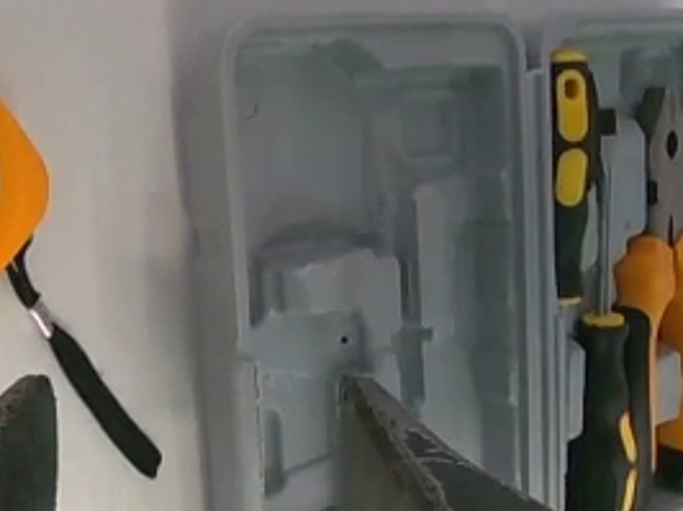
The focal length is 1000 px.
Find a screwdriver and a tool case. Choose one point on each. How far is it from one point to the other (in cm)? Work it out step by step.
Screwdriver: at (576, 145), depth ~ 32.6 cm
Tool case: at (365, 157), depth ~ 29.9 cm
Gap across the image ~ 7.4 cm
Depth gap = 32.6 - 29.9 = 2.7 cm
Total distance = sqrt(gap across the image**2 + depth gap**2) = sqrt(7.4**2 + 2.7**2) = 7.9 cm
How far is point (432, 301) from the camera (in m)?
0.304
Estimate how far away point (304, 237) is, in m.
0.288
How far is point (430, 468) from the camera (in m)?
0.105
